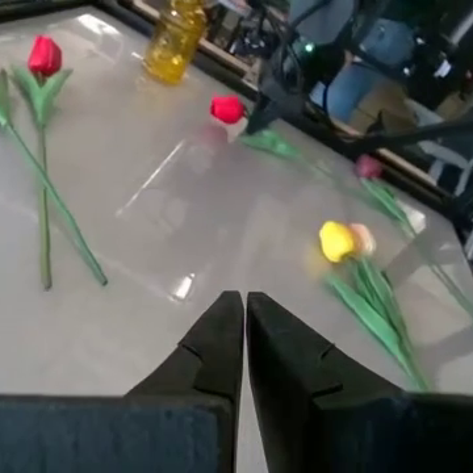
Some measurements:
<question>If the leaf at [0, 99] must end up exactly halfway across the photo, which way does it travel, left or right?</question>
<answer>Right.</answer>
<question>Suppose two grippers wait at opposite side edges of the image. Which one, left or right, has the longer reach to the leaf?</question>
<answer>Right.</answer>
